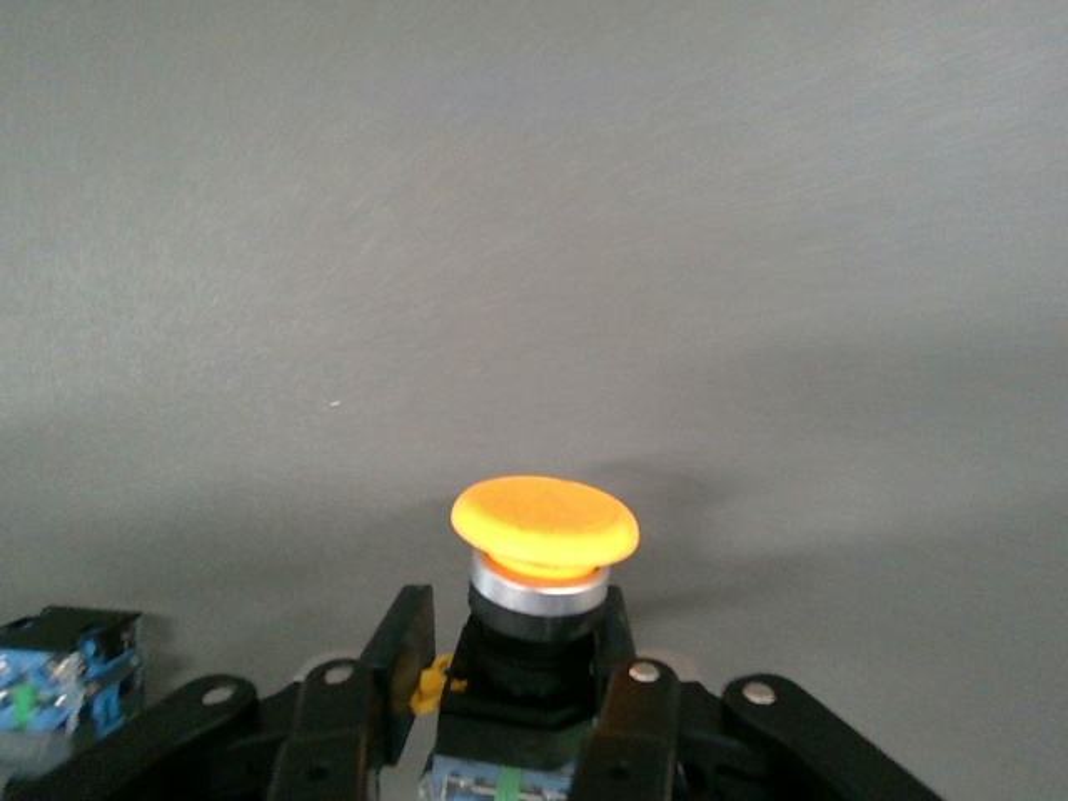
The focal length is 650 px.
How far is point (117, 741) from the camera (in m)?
0.098
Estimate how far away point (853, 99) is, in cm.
17.8
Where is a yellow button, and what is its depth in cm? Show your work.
Pixel: (558, 529)
Opposite edges: (452, 520), (639, 535)
Apparent span = √((639 - 452)² + (535 - 520)²) = 188 px
True span ≈ 3.9 cm
Distance from the camera = focal length · true span / apparent span = 650 · 3.9 / 188 = 13.5 cm
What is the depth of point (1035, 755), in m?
0.199
